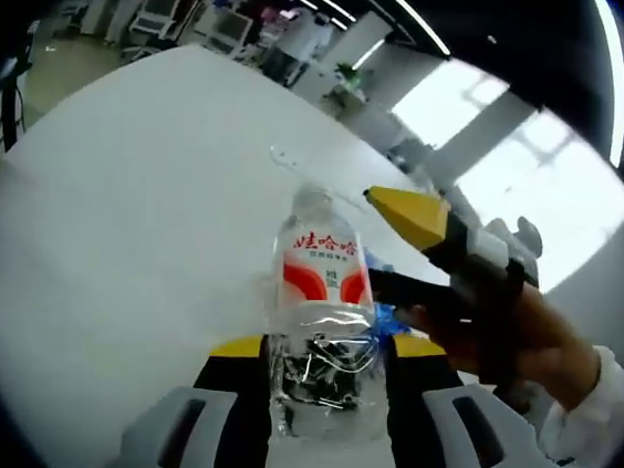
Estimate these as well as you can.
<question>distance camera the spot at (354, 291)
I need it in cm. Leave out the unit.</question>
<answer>10.8</answer>
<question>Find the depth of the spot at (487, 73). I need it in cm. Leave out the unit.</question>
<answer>228.7</answer>
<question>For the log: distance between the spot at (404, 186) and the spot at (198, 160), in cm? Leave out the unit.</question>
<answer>96.4</answer>
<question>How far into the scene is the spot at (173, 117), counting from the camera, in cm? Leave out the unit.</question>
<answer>33.3</answer>
